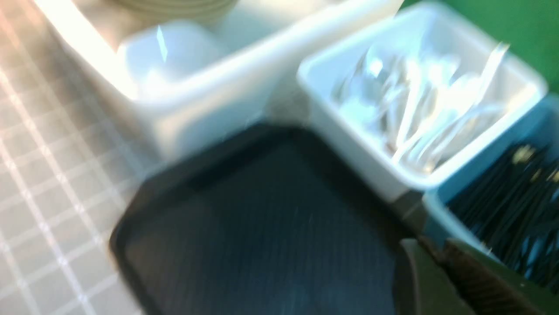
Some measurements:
The surface at (271, 51): less than 700 mm from camera? (yes/no)
Yes.
How much distance separates the camera from the surface at (45, 15)? Use mm. Leave out the unit.
413
Quick one: depth of the surface at (280, 85)? Use mm. Leave out the unit.
559
How far back from the lens is the surface at (347, 50)? Use mm. Leave out the unit.
544
Give me the range from the camera to the surface at (531, 35). Use mm. Leave out the unit.
553
dist the surface at (280, 85) to the surface at (271, 51)? Use mm. Leave out the unit.
119
